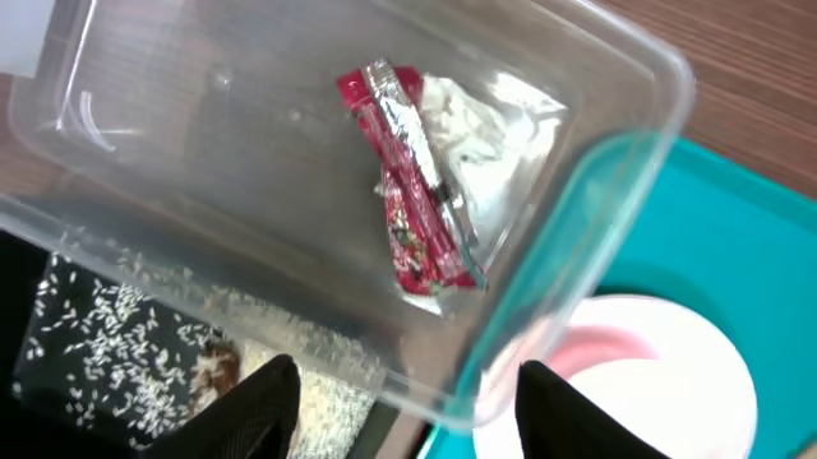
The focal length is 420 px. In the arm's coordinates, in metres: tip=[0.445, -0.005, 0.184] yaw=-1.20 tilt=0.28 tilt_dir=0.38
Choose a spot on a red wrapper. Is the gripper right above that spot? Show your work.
Red wrapper: at (435, 267)
Going straight down, the gripper lands at: (409, 244)
Error right in the image ≈ 0.016 m
Error up in the image ≈ -0.014 m
Image right, in the arm's axes = (cos(yaw), sin(yaw)) = (cos(-1.20), sin(-1.20)) = (0.362, -0.932)
Image up, in the arm's axes = (-sin(yaw), cos(yaw)) = (0.932, 0.362)
Move = error right · image right + error up · image up = 0.016 · (0.362, -0.932) + (-0.014) · (0.932, 0.362) = (-0.007, -0.020) m
Goal = tip + move = (0.445, -0.005) + (-0.007, -0.020) = (0.438, -0.025) m
Length of the move = √((-0.007)² + (-0.020)²) = 0.021 m
Lined up (within 0.02 m)? 0.021 ≥ 0.02, so no
